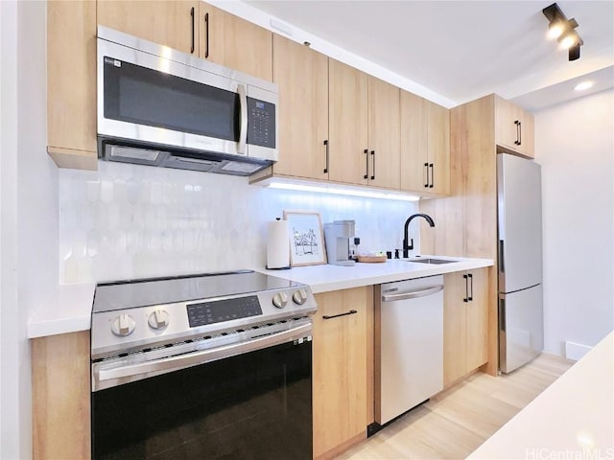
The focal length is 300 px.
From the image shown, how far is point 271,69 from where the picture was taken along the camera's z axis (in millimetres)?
1587

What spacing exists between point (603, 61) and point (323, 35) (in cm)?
204

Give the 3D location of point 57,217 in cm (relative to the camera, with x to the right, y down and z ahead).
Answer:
(-108, -6, 129)

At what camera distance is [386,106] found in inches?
83.0

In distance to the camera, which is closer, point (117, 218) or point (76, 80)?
point (76, 80)

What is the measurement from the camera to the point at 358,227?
2.41 meters

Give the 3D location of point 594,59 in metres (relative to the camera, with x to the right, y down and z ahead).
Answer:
(2.12, -1.26, 2.21)

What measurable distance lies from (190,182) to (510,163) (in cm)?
245

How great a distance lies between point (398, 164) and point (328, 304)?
1275 millimetres

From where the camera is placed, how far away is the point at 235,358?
3.55ft

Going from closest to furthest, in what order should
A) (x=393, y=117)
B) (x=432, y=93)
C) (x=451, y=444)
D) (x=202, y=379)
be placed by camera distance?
(x=202, y=379), (x=451, y=444), (x=393, y=117), (x=432, y=93)

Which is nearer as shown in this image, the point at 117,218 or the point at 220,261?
the point at 117,218

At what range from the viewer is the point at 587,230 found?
8.37 ft

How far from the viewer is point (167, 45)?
130cm

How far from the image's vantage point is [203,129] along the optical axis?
4.35 ft

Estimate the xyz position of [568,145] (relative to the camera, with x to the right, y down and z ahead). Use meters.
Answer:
(2.34, -0.76, 2.66)

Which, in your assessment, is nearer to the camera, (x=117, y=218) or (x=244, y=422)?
(x=244, y=422)

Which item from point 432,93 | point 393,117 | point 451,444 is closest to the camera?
point 451,444

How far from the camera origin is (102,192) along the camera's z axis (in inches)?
55.5

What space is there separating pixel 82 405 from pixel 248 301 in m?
0.57

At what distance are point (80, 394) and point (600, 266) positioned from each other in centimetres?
352

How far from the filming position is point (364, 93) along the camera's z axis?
1979mm

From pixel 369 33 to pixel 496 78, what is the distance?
1.34 m
